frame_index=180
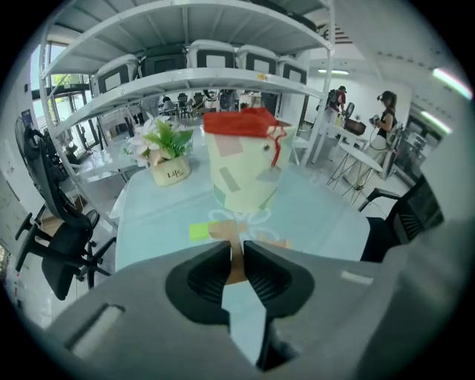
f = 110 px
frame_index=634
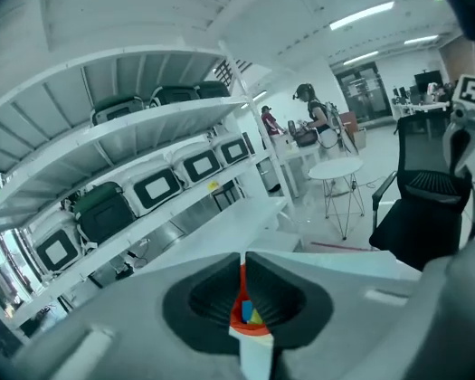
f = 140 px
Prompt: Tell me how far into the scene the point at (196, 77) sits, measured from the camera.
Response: Approximately 0.953 m.

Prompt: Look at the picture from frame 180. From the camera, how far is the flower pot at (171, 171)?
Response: Approximately 0.304 m.

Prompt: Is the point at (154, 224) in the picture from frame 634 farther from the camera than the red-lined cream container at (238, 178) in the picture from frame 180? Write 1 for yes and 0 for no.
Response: 1

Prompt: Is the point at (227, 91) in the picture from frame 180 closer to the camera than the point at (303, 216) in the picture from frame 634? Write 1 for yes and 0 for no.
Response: 1

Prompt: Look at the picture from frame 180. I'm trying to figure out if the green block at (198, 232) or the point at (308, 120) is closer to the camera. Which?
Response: The green block at (198, 232).

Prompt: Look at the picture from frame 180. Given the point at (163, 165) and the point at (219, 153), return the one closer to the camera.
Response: The point at (219, 153).

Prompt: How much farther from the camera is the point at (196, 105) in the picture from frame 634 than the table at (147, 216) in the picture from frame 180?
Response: 0.386 m.

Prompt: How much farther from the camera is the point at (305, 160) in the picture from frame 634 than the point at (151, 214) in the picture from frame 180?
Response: 2.269 m.

